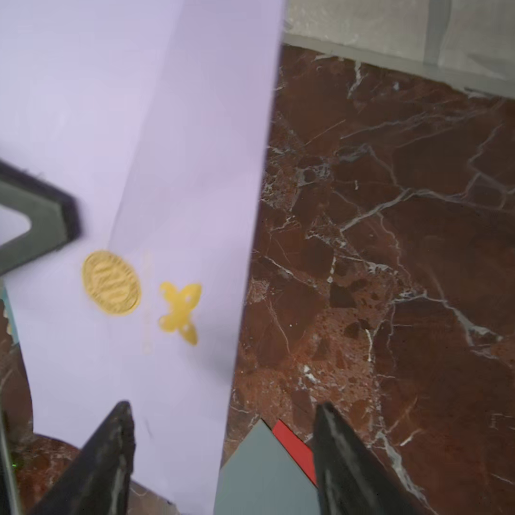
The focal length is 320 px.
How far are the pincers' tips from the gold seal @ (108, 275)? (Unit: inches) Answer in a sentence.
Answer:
From the fingertips, the distance to the gold seal @ (108, 275) comes to 2.4 inches.
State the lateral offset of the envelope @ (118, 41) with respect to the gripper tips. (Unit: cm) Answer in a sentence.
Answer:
The sideways correction needed to align the end effector with the envelope @ (118, 41) is 2.8 centimetres to the left.
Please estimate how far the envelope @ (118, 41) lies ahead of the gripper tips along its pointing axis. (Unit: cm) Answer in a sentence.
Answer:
For the fingertips to be even with the envelope @ (118, 41), the arm must advance 3.5 centimetres.
